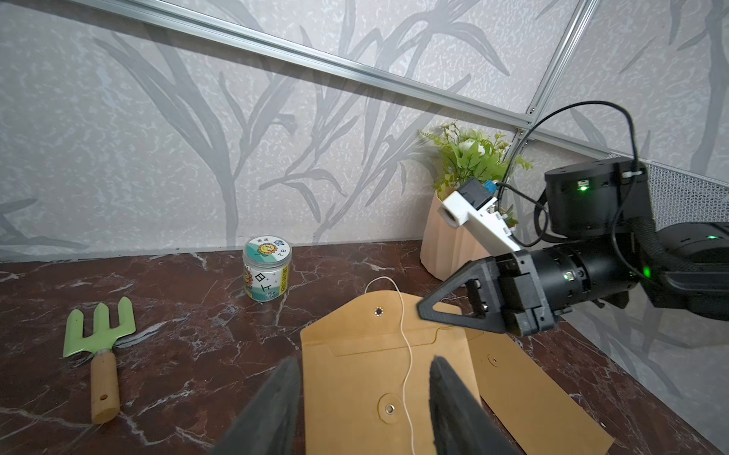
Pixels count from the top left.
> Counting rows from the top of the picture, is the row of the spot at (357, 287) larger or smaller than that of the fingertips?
Smaller.
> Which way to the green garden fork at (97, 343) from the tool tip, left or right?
Left.
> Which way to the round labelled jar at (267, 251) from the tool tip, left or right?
Left.
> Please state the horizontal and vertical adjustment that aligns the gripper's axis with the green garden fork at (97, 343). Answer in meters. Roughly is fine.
Left 0.35 meters, down 0.20 meters.
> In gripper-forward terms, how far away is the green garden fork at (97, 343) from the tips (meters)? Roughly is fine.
0.17 meters.
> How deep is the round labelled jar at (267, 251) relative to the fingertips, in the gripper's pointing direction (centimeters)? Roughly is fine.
32 centimeters.
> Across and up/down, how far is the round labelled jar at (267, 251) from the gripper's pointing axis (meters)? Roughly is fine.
Left 0.17 meters, down 0.16 meters.
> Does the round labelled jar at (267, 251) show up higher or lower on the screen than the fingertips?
Higher.
